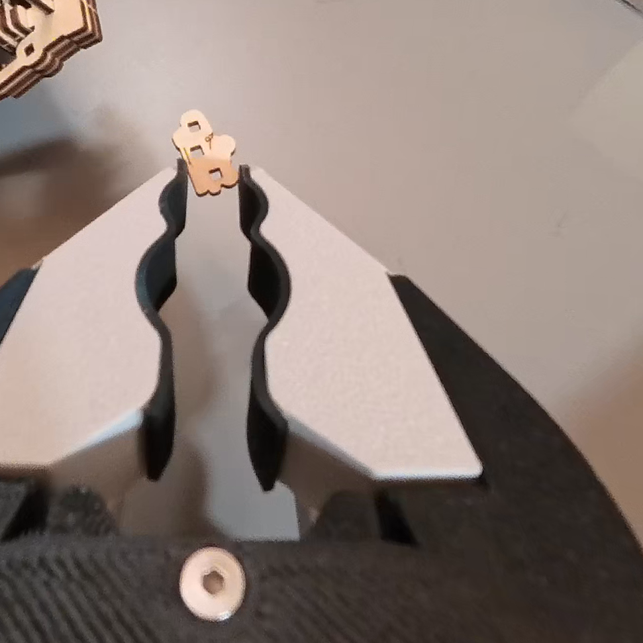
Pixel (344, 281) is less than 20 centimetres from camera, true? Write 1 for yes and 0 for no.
1
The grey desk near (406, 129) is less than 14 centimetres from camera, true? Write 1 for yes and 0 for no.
0
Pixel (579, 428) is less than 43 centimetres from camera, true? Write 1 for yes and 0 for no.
1
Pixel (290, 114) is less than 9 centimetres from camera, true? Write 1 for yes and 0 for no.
0
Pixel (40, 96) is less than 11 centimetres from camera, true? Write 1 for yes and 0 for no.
0
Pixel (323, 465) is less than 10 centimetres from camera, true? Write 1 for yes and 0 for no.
1
